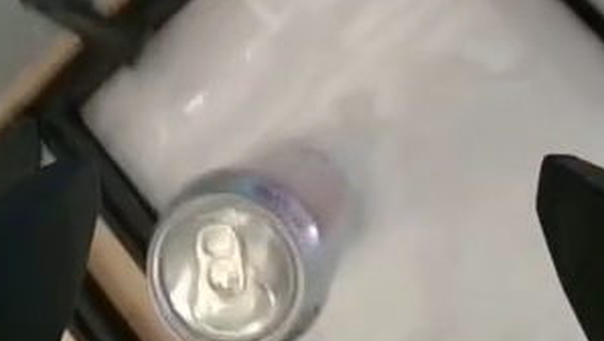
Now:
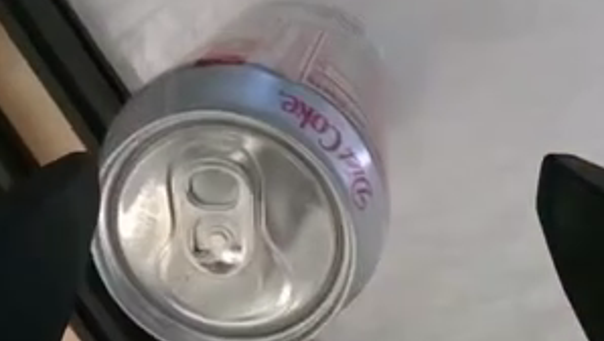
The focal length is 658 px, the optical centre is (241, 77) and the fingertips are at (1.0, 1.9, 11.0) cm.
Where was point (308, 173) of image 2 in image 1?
[274, 231]
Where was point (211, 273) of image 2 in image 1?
[220, 297]
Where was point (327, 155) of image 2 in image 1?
[284, 217]
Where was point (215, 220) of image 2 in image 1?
[221, 262]
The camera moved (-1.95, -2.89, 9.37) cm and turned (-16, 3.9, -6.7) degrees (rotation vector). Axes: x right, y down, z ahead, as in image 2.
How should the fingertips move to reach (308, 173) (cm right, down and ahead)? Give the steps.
In image 1: (274, 231)
Lens distortion: small
Corrected for the turn = (274, 231) rotated by (16, -3.9, 6.7) degrees = (222, 45)
Disparity in y = 45 - 173 = -128 px
Pixels from centre = 45 - 77 = -32 px
Depth = (focal length * move down - pixels from centre * move ahead) / disparity = (658 * (-2.89) - (-32) * 9.37) / (-128) = (-1901.62 - (-299.84)) / (-128) = -1601.78 / (-128) = 12.5 cm
Right of the camera = (x - centre x) * depth / focal length = (308 - 241) * 12.5 / 658 = 1.3 cm
Down from the camera = (y - centre y) * depth / focal length = (173 - 77) * 12.5 / 658 = 1.8 cm
Offset = (right, down, depth) - fingertips = (1.3, 1.8, 12.5) - (1.0, 1.9, 11.0) = (0.3, -0.1, 1.5) cm
Between the fingers? maybe
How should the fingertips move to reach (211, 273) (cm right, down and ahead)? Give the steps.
In image 1: (220, 297)
Lens distortion: small
Corrected for the turn = (220, 297) rotated by (16, -3.9, 6.7) degrees = (163, 100)
Disparity in y = 100 - 273 = -173 px
Pixels from centre = 100 - 77 = 23 px
Depth = (focal length * move down - pixels from centre * move ahead) / disparity = (658 * (-2.89) - 23 * 9.37) / (-173) = (-1901.62 - 215.51) / (-173) = -2117.13 / (-173) = 12.2 cm
Right of the camera = (x - centre x) * depth / focal length = (211 - 241) * 12.2 / 658 = -0.6 cm
Down from the camera = (y - centre y) * depth / focal length = (273 - 77) * 12.2 / 658 = 3.6 cm
Offset = (right, down, depth) - fingertips = (-0.6, 3.6, 12.2) - (1.0, 1.9, 11.0) = (-1.6, 1.7, 1.2) cm
Between the fingers? no
